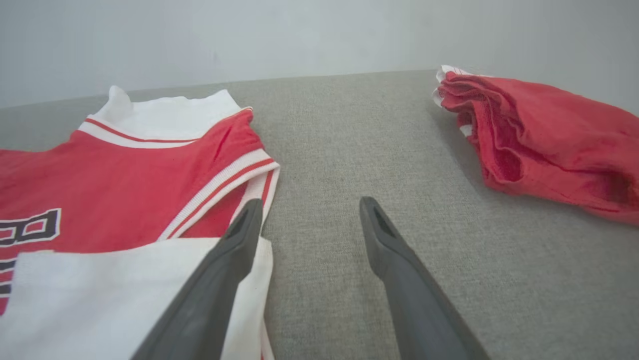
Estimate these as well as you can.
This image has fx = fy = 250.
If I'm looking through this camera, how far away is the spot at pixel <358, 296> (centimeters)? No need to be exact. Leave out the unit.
13

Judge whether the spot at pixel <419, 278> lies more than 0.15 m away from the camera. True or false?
false

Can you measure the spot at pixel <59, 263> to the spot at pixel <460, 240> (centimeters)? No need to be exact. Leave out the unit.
23

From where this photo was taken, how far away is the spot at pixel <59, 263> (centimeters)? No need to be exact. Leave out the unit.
13

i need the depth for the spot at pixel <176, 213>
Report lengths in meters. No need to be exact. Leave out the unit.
0.15

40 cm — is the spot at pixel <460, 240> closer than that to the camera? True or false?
true

